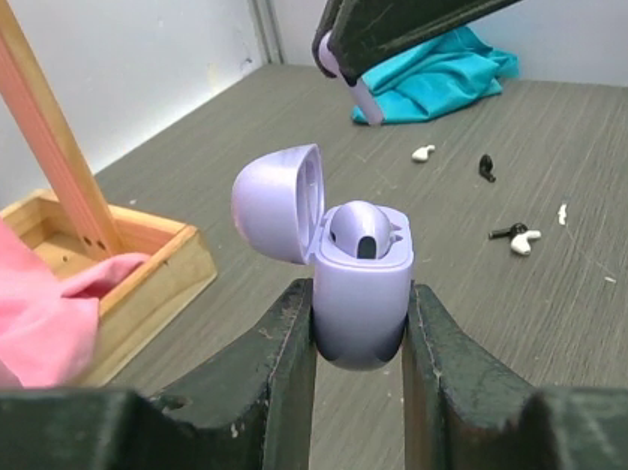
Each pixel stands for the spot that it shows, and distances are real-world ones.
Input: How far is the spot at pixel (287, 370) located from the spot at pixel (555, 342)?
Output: ~35.0 cm
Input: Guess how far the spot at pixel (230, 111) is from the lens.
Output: Roughly 84.0 cm from the viewpoint.
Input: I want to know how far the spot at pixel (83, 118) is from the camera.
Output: 75.9 cm, roughly.
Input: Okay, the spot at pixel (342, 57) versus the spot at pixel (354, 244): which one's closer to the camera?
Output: The nearer one is the spot at pixel (354, 244).
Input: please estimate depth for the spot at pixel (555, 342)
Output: Depth: 39.3 cm.
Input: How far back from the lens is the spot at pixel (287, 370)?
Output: The camera is 9.2 cm from the spot at pixel (287, 370).
